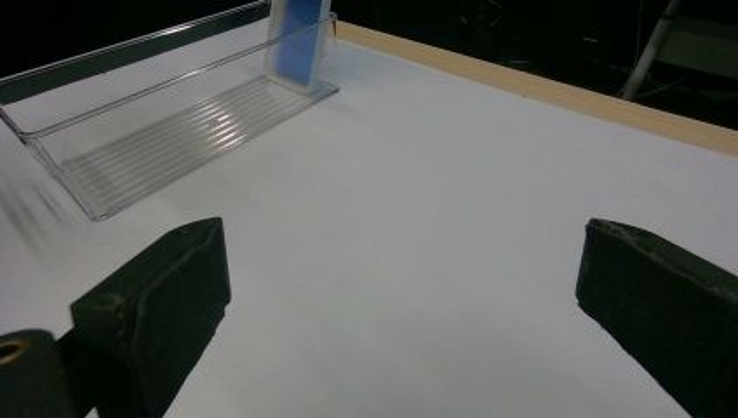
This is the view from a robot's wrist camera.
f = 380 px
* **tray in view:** Yes.
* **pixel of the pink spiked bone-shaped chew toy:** Not found.
